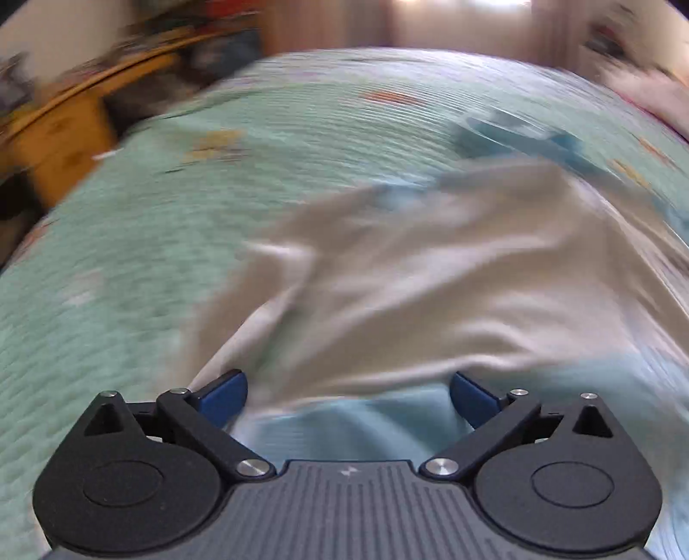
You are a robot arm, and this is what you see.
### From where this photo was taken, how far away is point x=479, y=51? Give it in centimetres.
It's 151.9 centimetres away.

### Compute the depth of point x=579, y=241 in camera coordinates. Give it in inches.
Its depth is about 7.8 inches.

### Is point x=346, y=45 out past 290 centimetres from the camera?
no

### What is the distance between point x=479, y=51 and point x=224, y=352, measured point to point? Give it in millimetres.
Estimated: 2321 millimetres.

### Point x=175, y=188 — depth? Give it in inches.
Depth: 12.3 inches.

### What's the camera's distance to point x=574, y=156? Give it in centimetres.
The depth is 26.2 centimetres.

